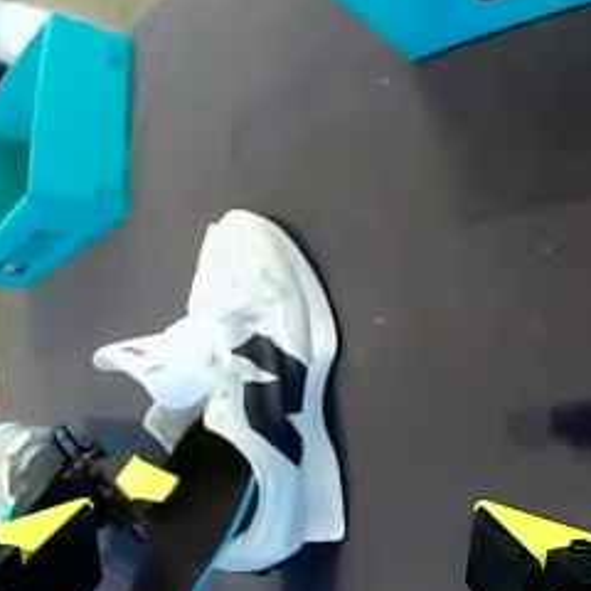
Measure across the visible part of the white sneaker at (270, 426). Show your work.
Real span ≈ 22.7 cm
Edges: (190, 293), (337, 538)
Span in the image = sqrt((337 - 190)^2 + (538 - 293)^2) = 286 px
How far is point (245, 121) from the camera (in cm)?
49.2
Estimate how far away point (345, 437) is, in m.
0.398
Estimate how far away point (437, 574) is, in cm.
33.6
